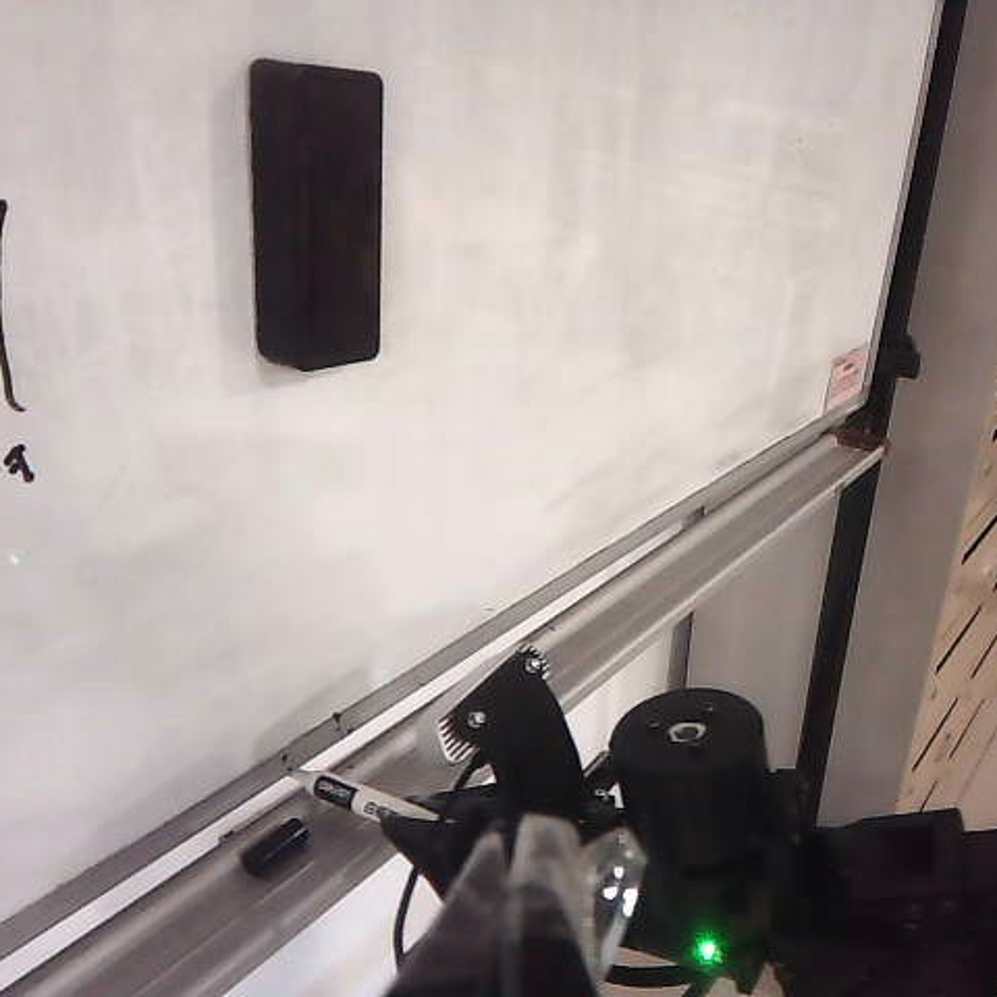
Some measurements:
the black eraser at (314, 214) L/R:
Left
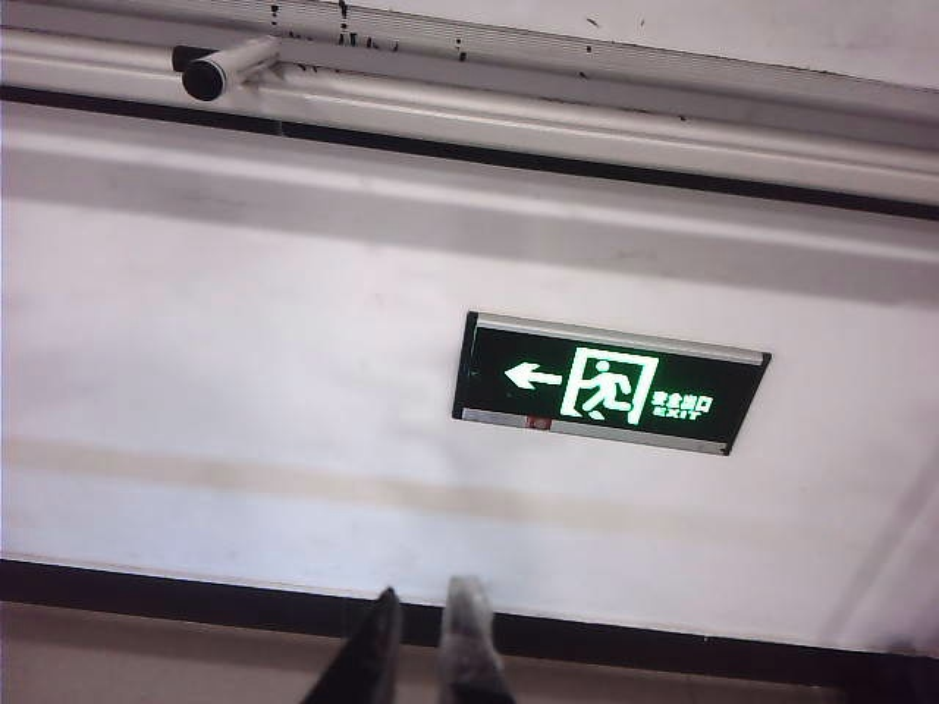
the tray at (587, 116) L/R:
Right
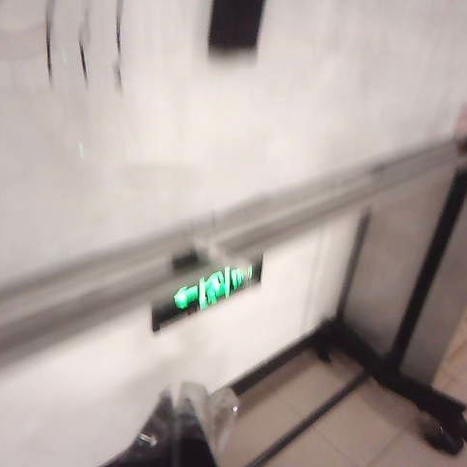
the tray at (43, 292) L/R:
Left
